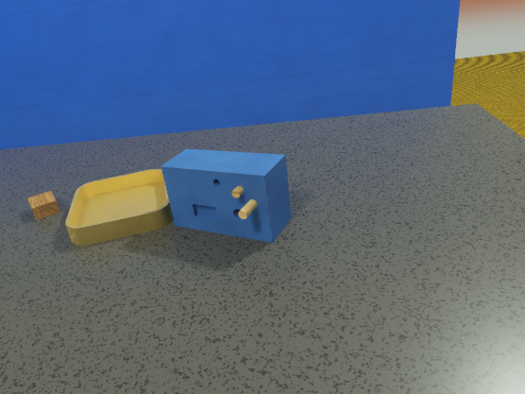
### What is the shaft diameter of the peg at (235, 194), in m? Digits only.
0.008

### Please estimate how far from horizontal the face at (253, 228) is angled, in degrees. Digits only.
90

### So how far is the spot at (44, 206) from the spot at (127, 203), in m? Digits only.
0.106

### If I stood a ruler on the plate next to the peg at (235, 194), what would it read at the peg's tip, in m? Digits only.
0.008

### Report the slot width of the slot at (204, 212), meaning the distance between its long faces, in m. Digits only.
0.015

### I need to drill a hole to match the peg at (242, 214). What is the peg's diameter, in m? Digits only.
0.009

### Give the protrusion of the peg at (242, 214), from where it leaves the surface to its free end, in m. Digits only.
0.022

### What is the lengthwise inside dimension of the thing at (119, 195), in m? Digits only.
0.122

